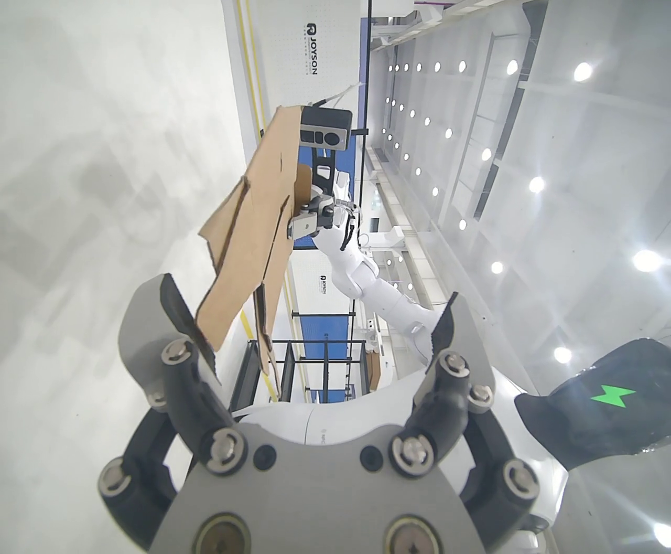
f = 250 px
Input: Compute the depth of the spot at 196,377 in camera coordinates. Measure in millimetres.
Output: Somewhere near 73 millimetres.
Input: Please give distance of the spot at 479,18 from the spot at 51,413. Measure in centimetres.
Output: approx 696.7 centimetres
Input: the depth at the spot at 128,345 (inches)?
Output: Approximately 3.0 inches.
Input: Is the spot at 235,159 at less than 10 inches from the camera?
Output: No.
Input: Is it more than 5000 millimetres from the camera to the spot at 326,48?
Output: No.
